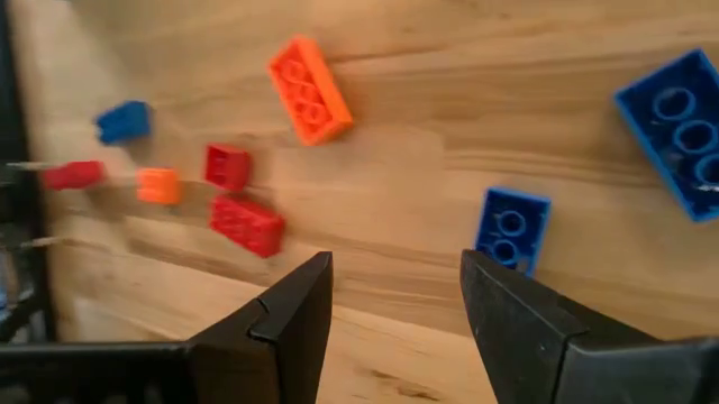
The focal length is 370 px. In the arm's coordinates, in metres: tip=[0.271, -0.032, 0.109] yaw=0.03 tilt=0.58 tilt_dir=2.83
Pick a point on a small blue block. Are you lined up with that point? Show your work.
Small blue block: at (515, 214)
Spot straight below the gripper: (491, 207)
Offset right in the image ~ 0.013 m
Offset up in the image ~ -0.003 m
Image right, in the arm's axes = (cos(yaw), sin(yaw)) = (cos(0.03), sin(0.03)) = (1.000, 0.030)
Image up, in the arm's axes = (-sin(yaw), cos(yaw)) = (-0.030, 1.000)
Move = offset right * image right + offset up * image up = 0.013 * (1.000, 0.030) + (-0.003) * (-0.030, 1.000) = (0.013, -0.003) m
Target = tip + move = (0.271, -0.032) + (0.013, -0.003) = (0.284, -0.035) m
Length of the move = sqrt(0.013**2 + (-0.003)**2) = 0.013 m
Lined up (within 0.02 m)? 0.013 < 0.02, so yes
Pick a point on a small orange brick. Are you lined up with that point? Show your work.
Small orange brick: at (158, 190)
Spot straight below the gripper: (491, 207)
Offset right in the image ~ -0.297 m
Offset up in the image ~ -0.010 m (as if seen from straight overhead; perspective puts the point's pixel above the landing spot)
Image right, in the arm's axes = (cos(yaw), sin(yaw)) = (cos(0.03), sin(0.03)) = (1.000, 0.030)
Image up, in the arm's axes = (-sin(yaw), cos(yaw)) = (-0.030, 1.000)
Move = offset right * image right + offset up * image up = -0.297 * (1.000, 0.030) + (-0.010) * (-0.030, 1.000) = (-0.297, -0.019) m
Target = tip + move = (0.271, -0.032) + (-0.297, -0.019) = (-0.026, -0.051) m
Length of the move = sqrt((-0.297)**2 + (-0.019)**2) = 0.298 m
Lined up (within 0.02 m)? 0.298 >= 0.02, so no
